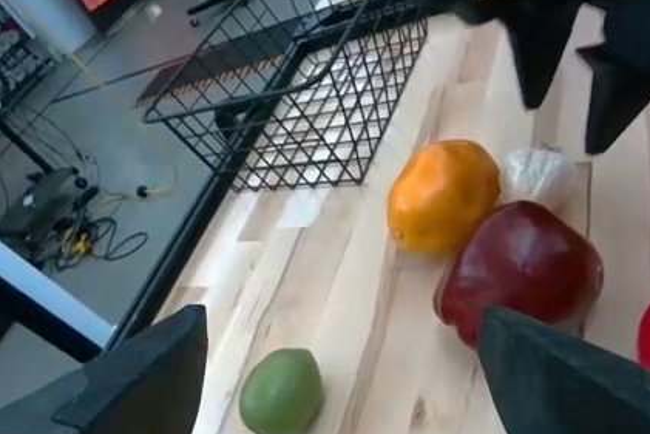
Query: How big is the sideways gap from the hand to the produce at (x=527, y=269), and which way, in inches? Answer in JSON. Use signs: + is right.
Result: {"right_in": 4.0}
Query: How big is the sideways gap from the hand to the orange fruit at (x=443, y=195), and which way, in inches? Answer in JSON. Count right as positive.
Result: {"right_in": 3.2}
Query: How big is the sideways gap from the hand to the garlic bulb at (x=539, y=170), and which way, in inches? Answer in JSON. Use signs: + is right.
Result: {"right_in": 5.6}
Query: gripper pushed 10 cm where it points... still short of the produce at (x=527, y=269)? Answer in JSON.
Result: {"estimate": true}
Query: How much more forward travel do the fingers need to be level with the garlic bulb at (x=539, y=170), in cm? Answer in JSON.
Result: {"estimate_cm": 21.5}
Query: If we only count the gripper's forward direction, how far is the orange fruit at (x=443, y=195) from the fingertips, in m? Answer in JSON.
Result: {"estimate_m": 0.214}
